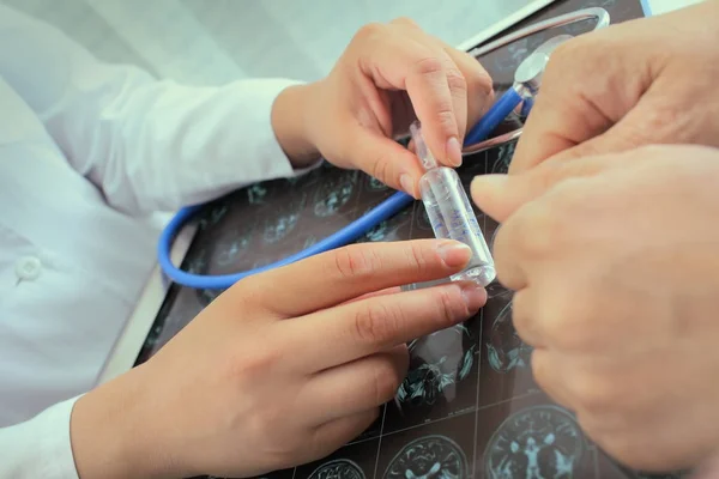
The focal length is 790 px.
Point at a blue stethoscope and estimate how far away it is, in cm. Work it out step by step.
Location: (402, 201)
Endpoints: (179, 284), (606, 22)
Size in pixels = sqrt((606 - 179)^2 + (284 - 22)^2) = 501 px
Real size: about 27.0 cm
Depth = focal length * real size / size in pixels = 790 * 27.0 / 501 = 42.6 cm
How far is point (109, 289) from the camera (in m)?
0.527
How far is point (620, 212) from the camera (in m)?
0.240
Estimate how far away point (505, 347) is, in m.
0.327
